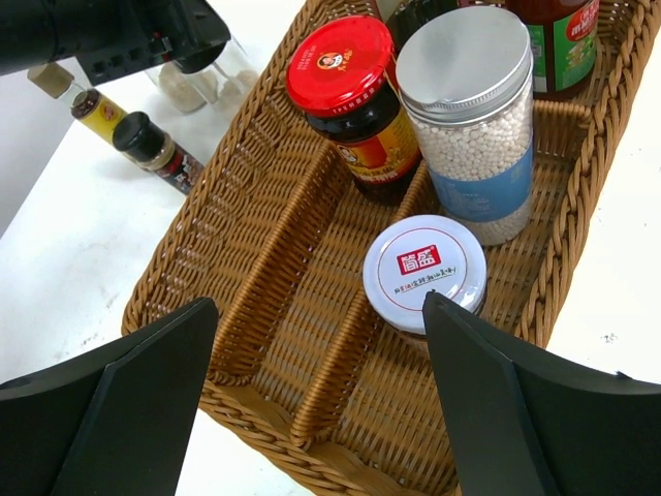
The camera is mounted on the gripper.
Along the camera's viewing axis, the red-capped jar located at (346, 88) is 8.6in out.
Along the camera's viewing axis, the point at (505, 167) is 8.3in out.
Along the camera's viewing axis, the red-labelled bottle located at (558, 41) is 10.1in out.
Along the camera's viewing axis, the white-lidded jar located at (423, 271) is 8.0in out.
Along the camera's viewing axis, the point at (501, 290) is 10.9in out.
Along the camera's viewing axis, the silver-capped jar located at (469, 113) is 6.9in out.
